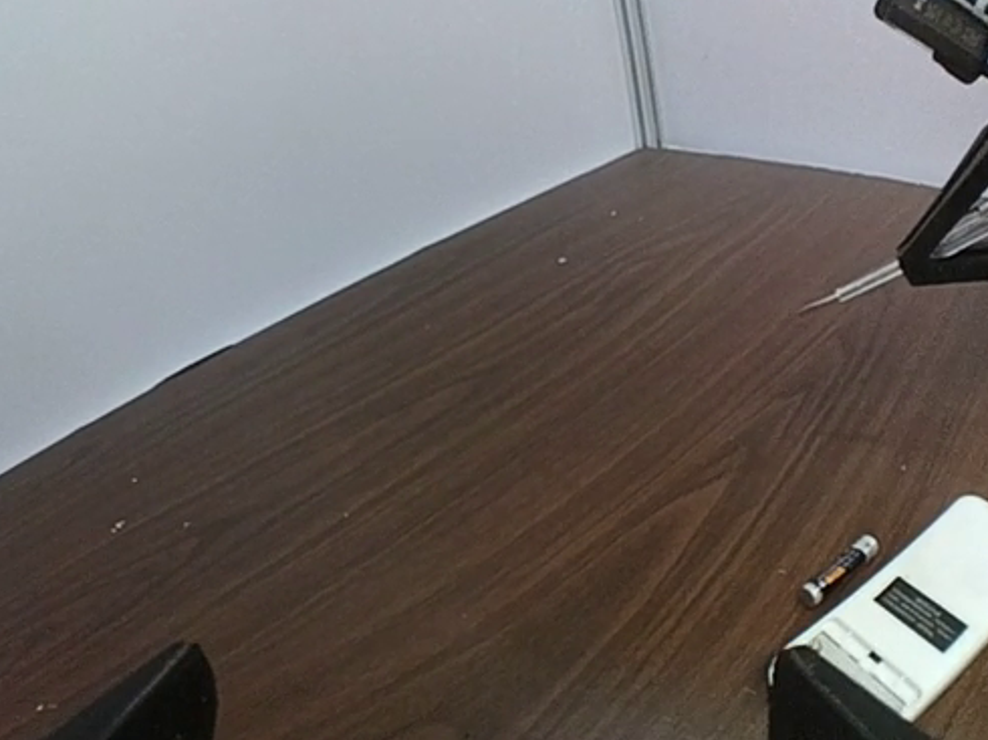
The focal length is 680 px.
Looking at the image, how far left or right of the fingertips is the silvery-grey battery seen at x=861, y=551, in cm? From here, 15.9cm right.
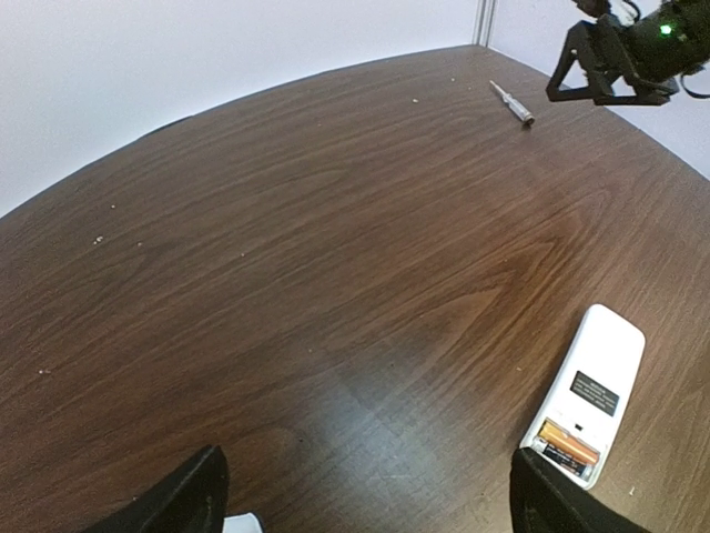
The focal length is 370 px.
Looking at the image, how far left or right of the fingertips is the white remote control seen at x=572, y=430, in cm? From here, 12.4cm right.
